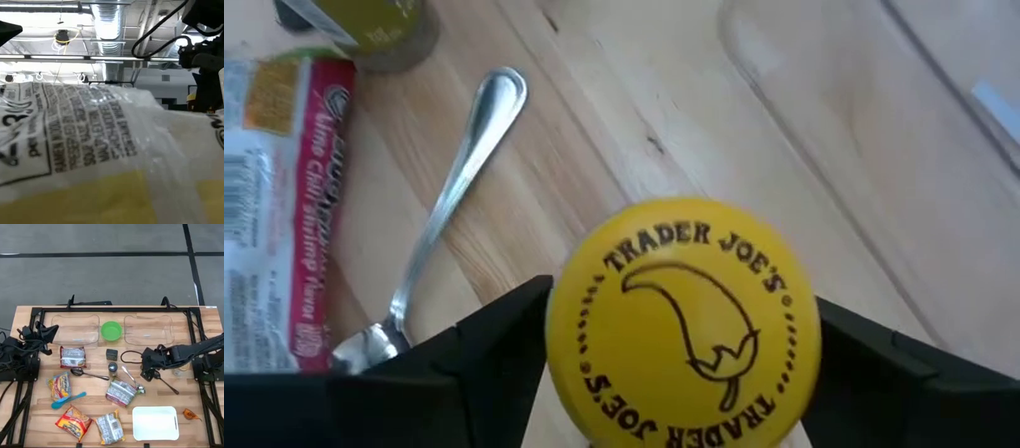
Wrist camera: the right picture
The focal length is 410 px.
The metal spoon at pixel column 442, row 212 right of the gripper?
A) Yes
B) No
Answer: B) No
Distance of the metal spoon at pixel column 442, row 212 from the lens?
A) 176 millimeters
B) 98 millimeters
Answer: A) 176 millimeters
